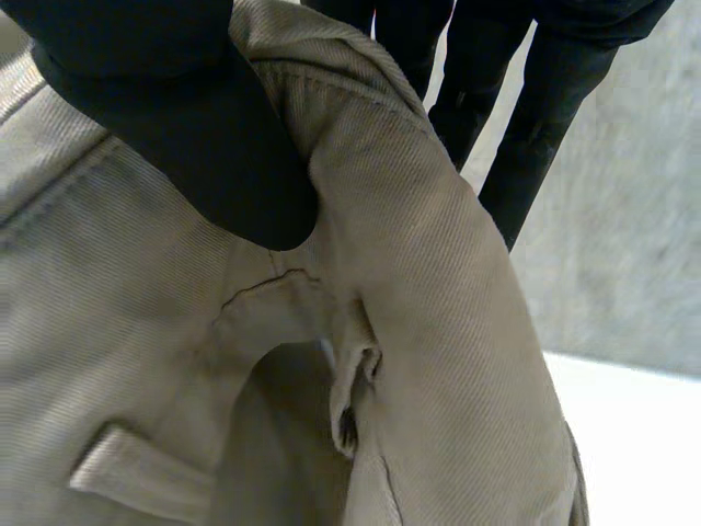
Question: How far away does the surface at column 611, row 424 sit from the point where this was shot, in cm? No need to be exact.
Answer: 48 cm

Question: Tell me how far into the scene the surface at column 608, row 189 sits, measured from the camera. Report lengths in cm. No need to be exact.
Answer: 54 cm

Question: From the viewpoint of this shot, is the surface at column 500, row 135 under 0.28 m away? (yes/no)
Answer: no

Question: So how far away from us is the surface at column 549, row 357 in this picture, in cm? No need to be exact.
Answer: 60 cm

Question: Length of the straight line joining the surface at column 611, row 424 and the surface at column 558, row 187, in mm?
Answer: 295 mm

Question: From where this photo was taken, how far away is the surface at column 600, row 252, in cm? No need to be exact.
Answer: 55 cm

